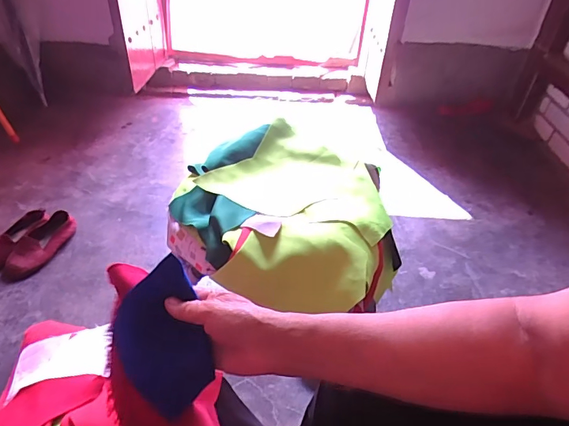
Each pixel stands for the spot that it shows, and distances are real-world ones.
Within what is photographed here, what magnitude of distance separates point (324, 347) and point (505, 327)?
0.454 ft

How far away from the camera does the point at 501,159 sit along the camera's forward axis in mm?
1598

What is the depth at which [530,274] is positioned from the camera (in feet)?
3.659

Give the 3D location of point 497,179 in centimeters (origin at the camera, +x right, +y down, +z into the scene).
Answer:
(74.2, -11.6, 154.6)

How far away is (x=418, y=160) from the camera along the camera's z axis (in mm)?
1534

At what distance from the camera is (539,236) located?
1237 mm

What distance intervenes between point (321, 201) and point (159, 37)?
162.2 cm

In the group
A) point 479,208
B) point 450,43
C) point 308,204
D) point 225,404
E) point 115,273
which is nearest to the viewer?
point 115,273

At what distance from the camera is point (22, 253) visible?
3.296 ft

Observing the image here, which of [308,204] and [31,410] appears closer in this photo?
[31,410]

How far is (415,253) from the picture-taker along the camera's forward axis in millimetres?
1152

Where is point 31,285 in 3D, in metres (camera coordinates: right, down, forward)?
(-0.608, 0.174, 0.970)

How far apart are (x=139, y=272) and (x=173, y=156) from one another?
3.626 feet

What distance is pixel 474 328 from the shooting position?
34.2cm

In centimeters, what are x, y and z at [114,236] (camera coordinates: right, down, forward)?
(-46.4, 6.5, 111.8)

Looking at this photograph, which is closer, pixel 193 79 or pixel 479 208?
pixel 479 208

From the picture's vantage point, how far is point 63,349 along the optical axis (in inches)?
19.47

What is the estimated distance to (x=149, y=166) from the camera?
1.424 m

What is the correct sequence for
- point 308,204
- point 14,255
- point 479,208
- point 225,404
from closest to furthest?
point 225,404
point 308,204
point 14,255
point 479,208

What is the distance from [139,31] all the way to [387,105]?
3.467 feet

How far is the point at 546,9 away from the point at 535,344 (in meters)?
1.574

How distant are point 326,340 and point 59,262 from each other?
0.909 meters

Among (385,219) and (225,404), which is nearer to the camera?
(225,404)
